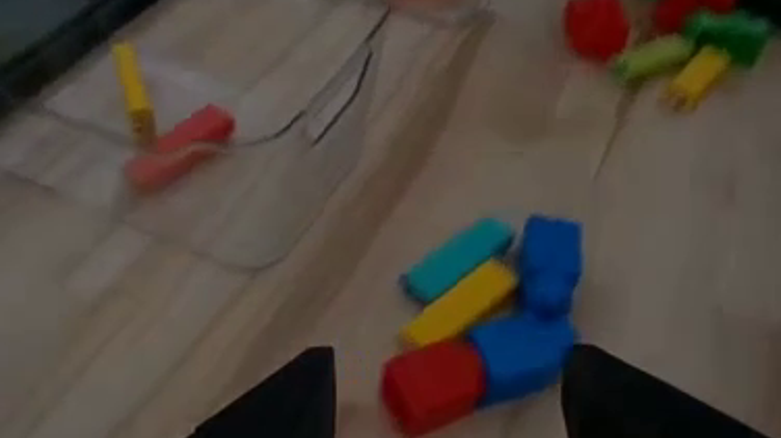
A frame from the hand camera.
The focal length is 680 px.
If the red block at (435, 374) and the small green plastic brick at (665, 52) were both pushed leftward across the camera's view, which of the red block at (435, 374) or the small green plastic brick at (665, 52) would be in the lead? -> the red block
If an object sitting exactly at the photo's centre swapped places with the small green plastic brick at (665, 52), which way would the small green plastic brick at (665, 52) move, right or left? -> left
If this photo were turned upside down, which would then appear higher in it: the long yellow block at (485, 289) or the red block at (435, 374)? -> the red block
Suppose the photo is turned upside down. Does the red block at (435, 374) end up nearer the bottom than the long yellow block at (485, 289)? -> no
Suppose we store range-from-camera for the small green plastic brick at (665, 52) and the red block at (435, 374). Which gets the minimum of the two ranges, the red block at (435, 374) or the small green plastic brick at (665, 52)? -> the red block
